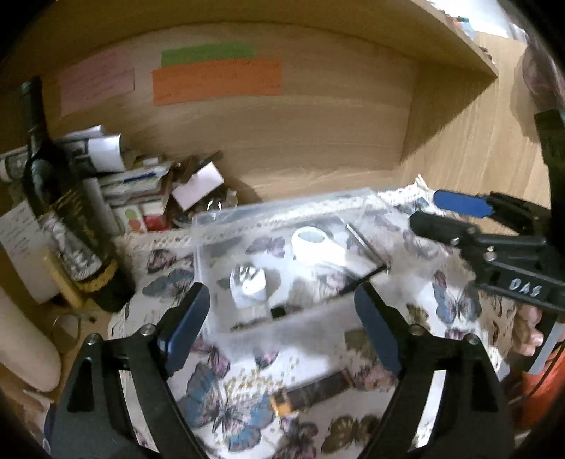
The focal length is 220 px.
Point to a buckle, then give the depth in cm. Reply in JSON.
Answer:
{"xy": [310, 392], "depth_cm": 14.7}

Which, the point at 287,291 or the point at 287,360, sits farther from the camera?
the point at 287,291

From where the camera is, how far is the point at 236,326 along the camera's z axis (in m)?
0.207

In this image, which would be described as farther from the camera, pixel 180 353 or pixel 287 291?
pixel 287 291

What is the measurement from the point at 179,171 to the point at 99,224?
13.9cm

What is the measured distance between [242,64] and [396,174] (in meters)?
0.436

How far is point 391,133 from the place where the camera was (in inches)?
16.17

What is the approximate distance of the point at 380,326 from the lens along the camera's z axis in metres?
0.077

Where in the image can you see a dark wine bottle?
[59, 198]

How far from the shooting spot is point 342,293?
0.243 metres

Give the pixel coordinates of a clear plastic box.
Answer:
(219,225)

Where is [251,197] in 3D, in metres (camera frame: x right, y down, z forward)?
(-0.055, -0.056, 0.403)

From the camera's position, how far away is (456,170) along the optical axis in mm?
315

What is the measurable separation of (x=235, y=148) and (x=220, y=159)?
30 mm

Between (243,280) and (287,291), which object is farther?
(287,291)

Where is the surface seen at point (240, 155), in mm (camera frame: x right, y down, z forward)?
(-68, -121, 347)

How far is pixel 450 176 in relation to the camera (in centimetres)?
33.3

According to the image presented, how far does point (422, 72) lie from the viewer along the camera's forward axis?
0.304 meters

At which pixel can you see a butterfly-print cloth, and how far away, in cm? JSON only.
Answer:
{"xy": [226, 395], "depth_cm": 14.6}

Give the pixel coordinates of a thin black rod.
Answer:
(360, 280)

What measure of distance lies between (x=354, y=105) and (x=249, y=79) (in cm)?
20.2

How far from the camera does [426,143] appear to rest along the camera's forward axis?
0.372m
